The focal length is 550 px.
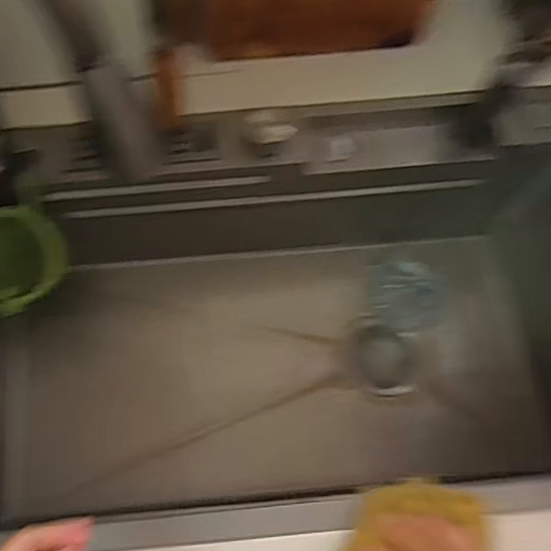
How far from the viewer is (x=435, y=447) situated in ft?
2.283

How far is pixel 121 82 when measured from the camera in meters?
0.361

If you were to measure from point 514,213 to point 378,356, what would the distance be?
0.235 metres

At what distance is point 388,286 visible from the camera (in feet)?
2.464

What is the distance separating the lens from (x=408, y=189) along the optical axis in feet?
2.333

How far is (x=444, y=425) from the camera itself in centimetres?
70.2

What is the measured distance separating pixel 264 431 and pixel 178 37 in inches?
19.46

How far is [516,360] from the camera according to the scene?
68.8cm

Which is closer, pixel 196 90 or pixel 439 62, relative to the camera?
pixel 196 90

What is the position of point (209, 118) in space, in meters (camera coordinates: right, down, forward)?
(-0.074, -0.167, 0.595)

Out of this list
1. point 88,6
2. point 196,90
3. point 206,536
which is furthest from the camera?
point 196,90

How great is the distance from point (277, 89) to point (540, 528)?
554 millimetres

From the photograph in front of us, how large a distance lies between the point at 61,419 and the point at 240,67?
18.18 inches

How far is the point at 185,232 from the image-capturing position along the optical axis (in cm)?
68.1

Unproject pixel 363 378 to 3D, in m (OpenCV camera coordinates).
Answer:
(0.112, 0.138, 0.738)

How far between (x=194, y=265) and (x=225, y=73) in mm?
232

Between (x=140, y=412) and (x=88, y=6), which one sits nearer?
(x=88, y=6)

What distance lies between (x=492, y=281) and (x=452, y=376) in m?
0.127

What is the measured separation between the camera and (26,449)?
620 millimetres

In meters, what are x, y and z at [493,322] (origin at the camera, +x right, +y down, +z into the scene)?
(0.261, 0.059, 0.704)

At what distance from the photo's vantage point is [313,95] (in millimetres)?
648

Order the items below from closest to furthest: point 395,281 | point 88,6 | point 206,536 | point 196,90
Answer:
point 88,6 → point 206,536 → point 196,90 → point 395,281
